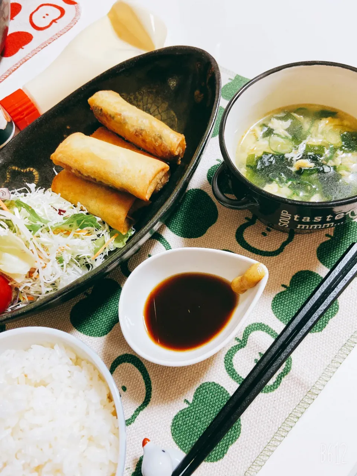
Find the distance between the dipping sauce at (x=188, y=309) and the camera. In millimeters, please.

341

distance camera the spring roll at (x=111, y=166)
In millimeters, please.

363

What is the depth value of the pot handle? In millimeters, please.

327

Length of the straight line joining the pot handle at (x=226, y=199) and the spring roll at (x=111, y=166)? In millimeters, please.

94

